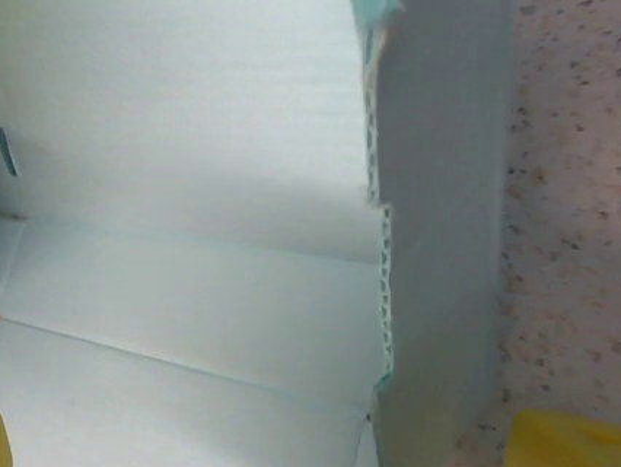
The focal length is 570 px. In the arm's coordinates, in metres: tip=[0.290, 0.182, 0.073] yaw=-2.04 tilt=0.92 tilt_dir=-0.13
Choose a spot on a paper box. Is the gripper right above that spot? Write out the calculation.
Paper box: pixel (223, 101)
Where the gripper would land: (354, 447)
Gap right in the picture ~ -0.018 m
Gap up in the picture ~ 0.084 m
Picture right, in the arm's axes = (cos(yaw), sin(yaw)) = (cos(-2.04), sin(-2.04)) = (-0.452, -0.892)
Picture up, in the arm's axes = (-sin(yaw), cos(yaw)) = (0.892, -0.452)
Move = gap right * picture right + gap up * picture up = -0.018 * (-0.452, -0.892) + 0.084 * (0.892, -0.452) = (0.083, -0.022) m
Goal = tip + move = (0.290, 0.182) + (0.083, -0.022) = (0.373, 0.160) m
Length of the move = sqrt(0.083**2 + (-0.022)**2) = 0.086 m
Lined up (within 0.02 m)? 0.086 >= 0.02, so no
